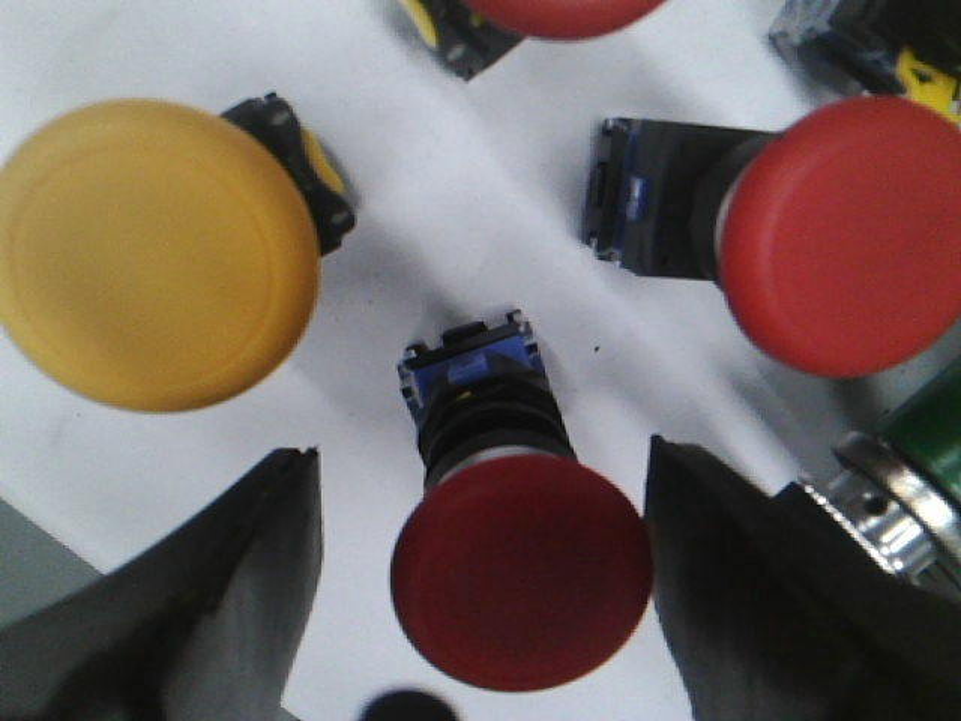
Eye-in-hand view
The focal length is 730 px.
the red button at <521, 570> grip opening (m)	0.038
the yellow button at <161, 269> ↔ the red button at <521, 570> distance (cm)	6.3
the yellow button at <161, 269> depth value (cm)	8.8
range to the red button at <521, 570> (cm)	10.6
